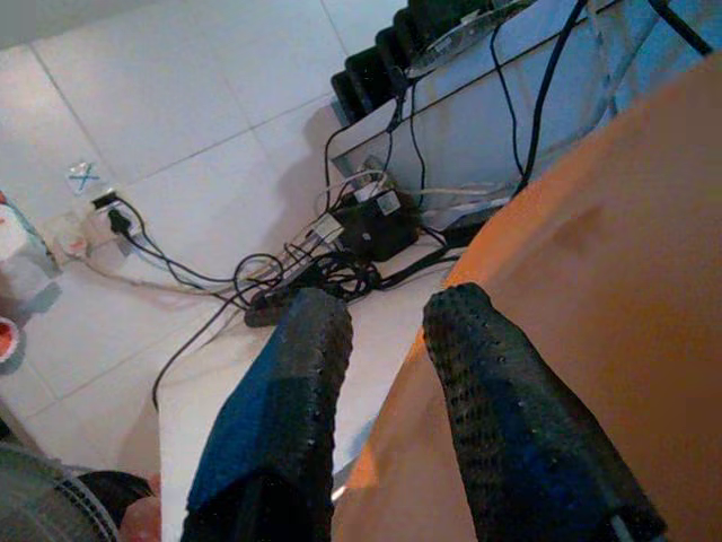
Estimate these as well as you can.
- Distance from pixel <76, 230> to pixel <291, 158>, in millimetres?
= 404
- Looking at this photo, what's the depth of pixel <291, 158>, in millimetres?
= 894
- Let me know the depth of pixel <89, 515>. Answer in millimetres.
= 535
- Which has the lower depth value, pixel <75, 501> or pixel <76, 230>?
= pixel <75, 501>
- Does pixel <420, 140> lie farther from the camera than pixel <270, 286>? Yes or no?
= no
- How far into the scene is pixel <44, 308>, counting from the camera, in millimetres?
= 736
